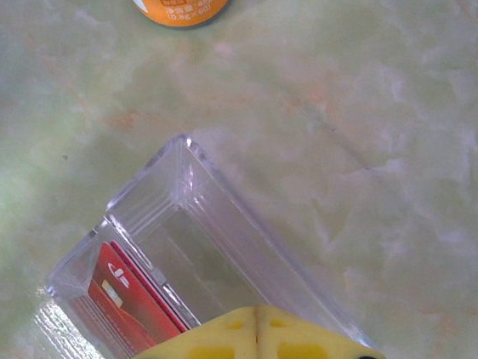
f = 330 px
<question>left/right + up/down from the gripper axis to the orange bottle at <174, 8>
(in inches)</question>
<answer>1.4 inches to the left, then 3.4 inches up</answer>
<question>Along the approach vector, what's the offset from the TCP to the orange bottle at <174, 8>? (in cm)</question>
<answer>9.6 centimeters</answer>
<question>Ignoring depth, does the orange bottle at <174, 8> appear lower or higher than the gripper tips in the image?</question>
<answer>higher</answer>
